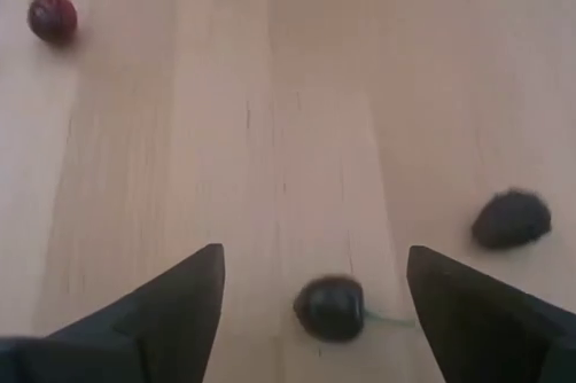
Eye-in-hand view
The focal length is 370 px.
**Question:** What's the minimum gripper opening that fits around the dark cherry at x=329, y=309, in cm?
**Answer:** 2.6 centimetres or so.

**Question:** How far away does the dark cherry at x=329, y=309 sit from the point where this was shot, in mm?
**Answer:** 136 millimetres, roughly.

